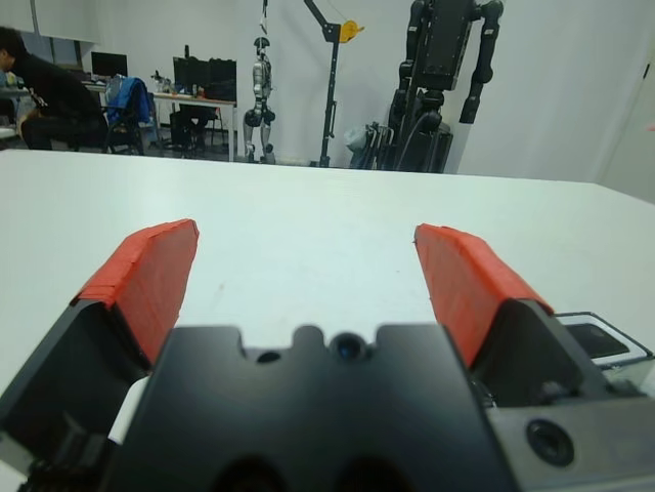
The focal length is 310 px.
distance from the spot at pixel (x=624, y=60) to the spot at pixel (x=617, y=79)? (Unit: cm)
roughly 10.8 cm
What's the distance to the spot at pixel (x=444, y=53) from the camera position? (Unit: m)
roughly 1.054 m
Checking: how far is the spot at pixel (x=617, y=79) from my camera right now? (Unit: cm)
roughly 181.4 cm
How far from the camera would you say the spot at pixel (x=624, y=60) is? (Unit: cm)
roughly 176.2 cm
